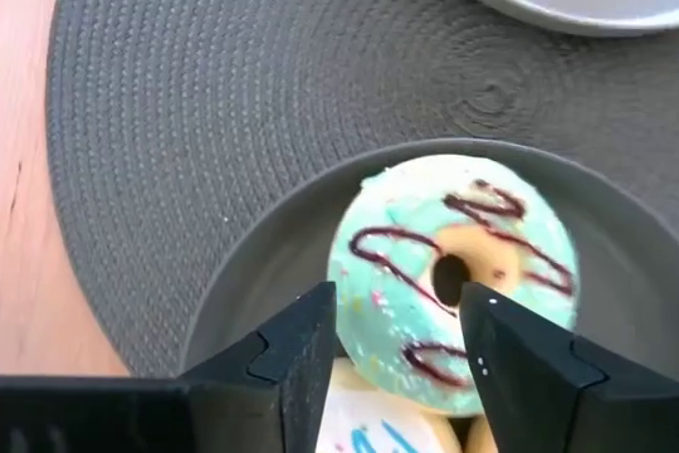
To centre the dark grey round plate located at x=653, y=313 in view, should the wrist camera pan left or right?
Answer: right
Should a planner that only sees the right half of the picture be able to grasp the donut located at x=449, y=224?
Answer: yes
